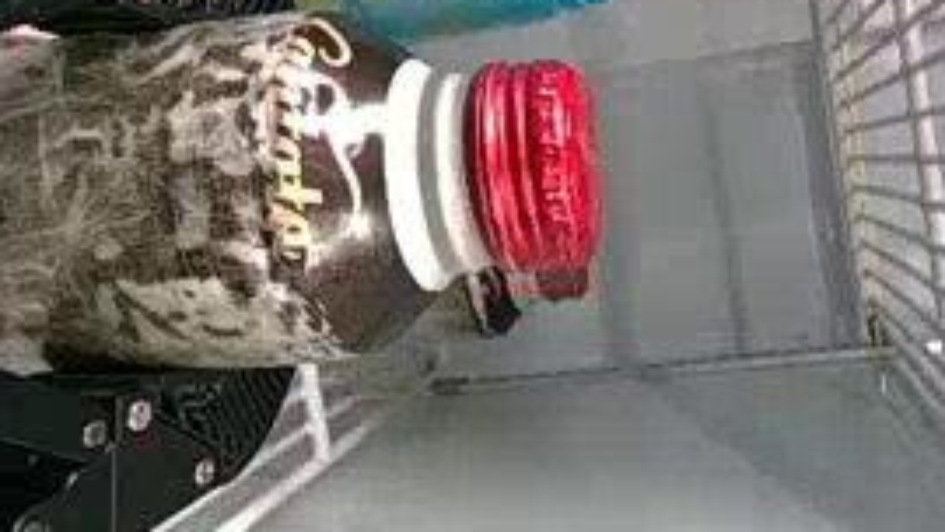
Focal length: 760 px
Q1. Planning a pinch grasp: is the red cap at pixel (530, 103) narrower than the 2.2 inches finger gap? True or false?
A1. True.

Q2. Give me a length estimate for the red cap at pixel (530, 103).
A2. 1.4 inches or so.

Q3. How far is the bottle at pixel (215, 190) from the red cap at pixel (530, 103)?
A3. About 2.1 inches.

